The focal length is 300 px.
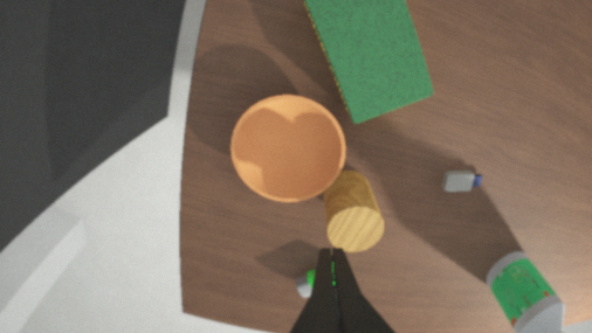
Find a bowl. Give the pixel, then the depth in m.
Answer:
(288,148), 0.256 m

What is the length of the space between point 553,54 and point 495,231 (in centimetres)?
21.4

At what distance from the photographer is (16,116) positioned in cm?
33.6

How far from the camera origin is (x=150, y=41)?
2.422 ft

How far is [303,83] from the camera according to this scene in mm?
236

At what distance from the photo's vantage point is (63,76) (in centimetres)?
43.4

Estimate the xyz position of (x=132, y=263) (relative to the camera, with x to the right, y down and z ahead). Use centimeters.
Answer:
(-87.5, 51.9, 138.6)

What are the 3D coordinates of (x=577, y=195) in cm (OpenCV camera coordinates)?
(37.4, 4.4, 27.3)

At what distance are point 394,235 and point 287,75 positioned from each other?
7.65 inches

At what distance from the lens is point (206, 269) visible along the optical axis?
0.33 meters

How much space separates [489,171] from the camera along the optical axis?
26.3 centimetres

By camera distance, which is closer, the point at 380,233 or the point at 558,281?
the point at 380,233

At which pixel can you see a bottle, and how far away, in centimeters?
[529, 303], 24.2 centimeters

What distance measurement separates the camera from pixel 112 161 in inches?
44.77

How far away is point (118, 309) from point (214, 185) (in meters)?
1.95

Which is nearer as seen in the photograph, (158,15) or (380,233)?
(380,233)

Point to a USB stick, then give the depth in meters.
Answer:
[460,180], 0.257 meters

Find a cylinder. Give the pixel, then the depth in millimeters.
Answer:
(352, 213), 215 millimeters

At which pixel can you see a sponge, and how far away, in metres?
[370, 42], 0.187 metres

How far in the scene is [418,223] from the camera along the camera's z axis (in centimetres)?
29.1

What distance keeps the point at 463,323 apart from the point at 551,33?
419 mm
